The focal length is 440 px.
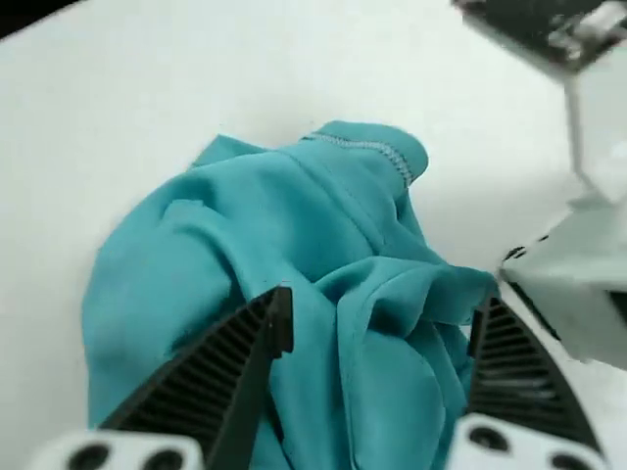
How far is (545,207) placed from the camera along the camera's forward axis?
23.1 cm

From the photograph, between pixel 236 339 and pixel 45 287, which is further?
pixel 45 287

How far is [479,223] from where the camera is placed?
23.3 cm

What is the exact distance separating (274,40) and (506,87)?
0.143 meters

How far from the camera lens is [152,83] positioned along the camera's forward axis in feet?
0.930

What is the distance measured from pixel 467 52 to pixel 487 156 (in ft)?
0.221

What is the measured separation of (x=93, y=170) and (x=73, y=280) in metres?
0.067

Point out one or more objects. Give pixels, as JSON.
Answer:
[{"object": "crumpled teal shirt", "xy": [295, 224]}]

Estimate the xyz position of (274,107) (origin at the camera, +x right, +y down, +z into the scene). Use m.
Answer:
(-0.024, -0.076, 0.267)

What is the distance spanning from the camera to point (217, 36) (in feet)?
0.944

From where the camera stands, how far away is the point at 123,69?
290mm

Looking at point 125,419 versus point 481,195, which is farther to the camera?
point 481,195

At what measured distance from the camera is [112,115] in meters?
0.280

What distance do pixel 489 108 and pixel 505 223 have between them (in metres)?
0.067

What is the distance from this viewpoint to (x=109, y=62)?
0.960 ft

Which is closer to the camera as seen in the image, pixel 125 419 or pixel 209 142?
pixel 125 419

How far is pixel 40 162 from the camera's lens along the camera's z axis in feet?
0.887

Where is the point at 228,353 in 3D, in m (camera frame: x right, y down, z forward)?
(-0.020, 0.028, 0.102)
